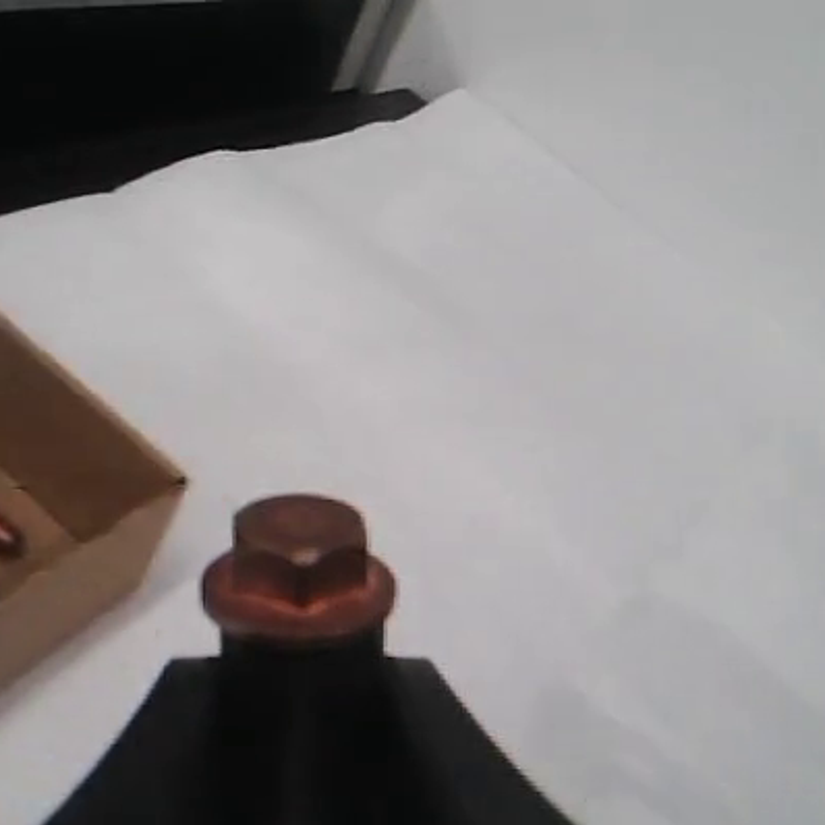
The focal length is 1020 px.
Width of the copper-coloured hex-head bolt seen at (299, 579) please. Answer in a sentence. To fit around the copper-coloured hex-head bolt seen at (299, 579), the fingers should spread 19 mm.
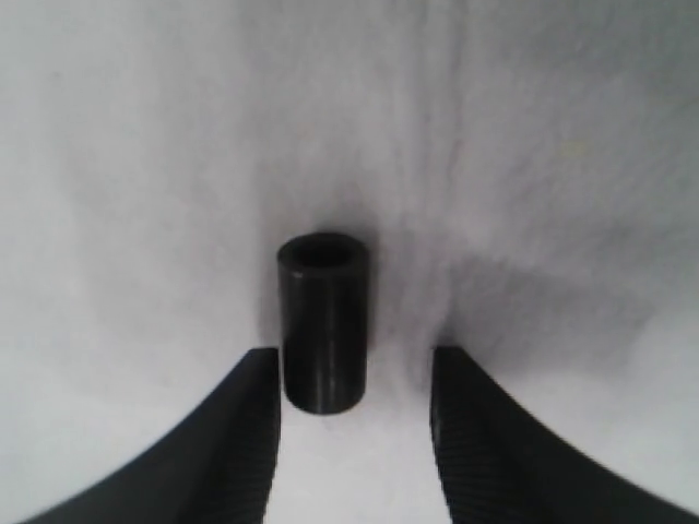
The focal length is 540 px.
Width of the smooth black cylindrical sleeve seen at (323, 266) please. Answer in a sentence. To fit around the smooth black cylindrical sleeve seen at (323, 266), the fingers should spread 17 mm.
